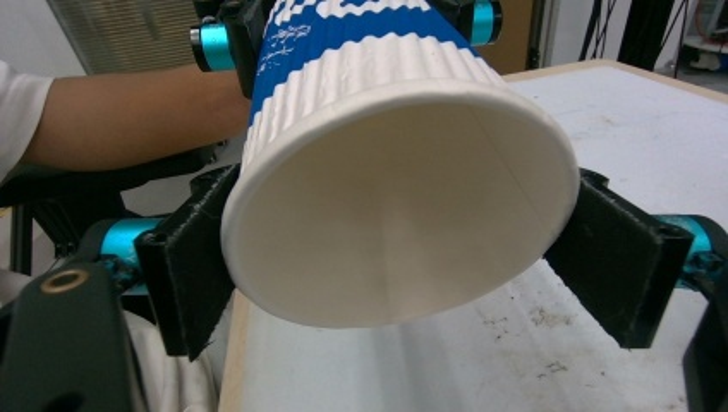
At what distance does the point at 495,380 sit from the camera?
18.7cm

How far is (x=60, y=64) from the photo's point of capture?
1805 mm

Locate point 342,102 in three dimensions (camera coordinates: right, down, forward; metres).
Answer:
(-0.004, -0.017, 0.061)

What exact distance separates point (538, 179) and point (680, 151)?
1.181ft

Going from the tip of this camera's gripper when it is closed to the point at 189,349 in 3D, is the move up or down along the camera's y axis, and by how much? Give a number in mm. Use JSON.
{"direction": "down", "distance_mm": 22}

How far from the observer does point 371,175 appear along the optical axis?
3.17 inches

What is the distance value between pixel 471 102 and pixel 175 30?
7.398 ft

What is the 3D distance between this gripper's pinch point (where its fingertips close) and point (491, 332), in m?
0.133

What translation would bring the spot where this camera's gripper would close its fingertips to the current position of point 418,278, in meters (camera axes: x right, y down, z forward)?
(0.006, 0.013, -0.013)

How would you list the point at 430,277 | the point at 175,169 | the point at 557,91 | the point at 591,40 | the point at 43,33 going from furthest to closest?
the point at 43,33
the point at 591,40
the point at 557,91
the point at 175,169
the point at 430,277

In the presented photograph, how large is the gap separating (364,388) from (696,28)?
3.148m

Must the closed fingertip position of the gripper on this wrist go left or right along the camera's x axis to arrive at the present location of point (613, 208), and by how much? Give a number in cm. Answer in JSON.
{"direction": "right", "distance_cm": 4.3}

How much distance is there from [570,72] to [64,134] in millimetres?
625

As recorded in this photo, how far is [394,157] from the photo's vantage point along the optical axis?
3.08 inches

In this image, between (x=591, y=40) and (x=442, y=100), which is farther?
(x=591, y=40)

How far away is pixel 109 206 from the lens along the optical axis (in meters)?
0.409

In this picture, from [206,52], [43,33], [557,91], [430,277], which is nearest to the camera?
[430,277]

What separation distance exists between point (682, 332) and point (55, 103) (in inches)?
19.12

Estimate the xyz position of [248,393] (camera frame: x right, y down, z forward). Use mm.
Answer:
(-62, 101, 198)

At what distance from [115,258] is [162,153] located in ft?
1.074

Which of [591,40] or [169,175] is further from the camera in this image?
[591,40]

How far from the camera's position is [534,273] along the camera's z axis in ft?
0.790

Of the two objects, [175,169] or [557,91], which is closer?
[175,169]

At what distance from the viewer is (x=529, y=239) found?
91mm

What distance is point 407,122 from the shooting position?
71mm

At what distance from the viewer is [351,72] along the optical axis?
68mm

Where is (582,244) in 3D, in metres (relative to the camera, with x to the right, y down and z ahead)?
(0.051, 0.009, 0.086)
